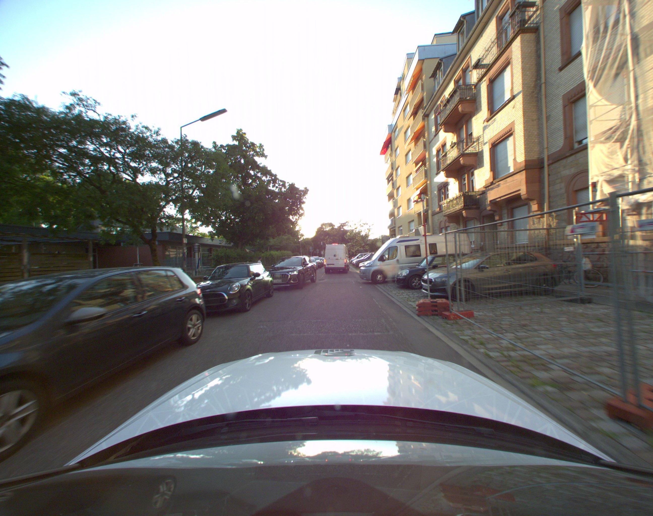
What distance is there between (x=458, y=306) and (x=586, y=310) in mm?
2488

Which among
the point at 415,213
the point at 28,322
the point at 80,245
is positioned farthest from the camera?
the point at 415,213

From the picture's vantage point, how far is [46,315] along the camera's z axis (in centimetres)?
235

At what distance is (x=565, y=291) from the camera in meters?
6.63

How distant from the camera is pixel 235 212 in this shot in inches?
766

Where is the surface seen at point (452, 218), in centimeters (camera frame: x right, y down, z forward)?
(883, -272, 1772)

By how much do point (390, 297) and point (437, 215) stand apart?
15947 mm

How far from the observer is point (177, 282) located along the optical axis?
444 cm

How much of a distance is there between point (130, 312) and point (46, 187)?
10.4 metres

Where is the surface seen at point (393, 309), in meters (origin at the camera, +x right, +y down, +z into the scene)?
(1.69, 1.41, 6.60)

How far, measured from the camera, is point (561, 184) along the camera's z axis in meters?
9.70

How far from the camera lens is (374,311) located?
6564 millimetres

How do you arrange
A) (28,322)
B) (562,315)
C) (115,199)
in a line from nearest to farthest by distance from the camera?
(28,322) → (562,315) → (115,199)

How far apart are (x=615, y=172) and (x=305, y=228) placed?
7382cm

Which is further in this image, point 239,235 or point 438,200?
point 239,235

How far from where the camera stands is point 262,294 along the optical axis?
8.65 meters

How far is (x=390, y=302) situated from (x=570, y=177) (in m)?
8.70

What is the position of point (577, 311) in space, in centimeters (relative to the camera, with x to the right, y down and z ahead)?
(541, 119, 536)

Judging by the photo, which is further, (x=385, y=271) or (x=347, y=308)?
(x=385, y=271)

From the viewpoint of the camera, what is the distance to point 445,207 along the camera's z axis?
17912 mm

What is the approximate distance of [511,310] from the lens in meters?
5.82

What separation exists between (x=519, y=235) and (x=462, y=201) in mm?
4072

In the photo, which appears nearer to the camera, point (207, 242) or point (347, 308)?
point (347, 308)
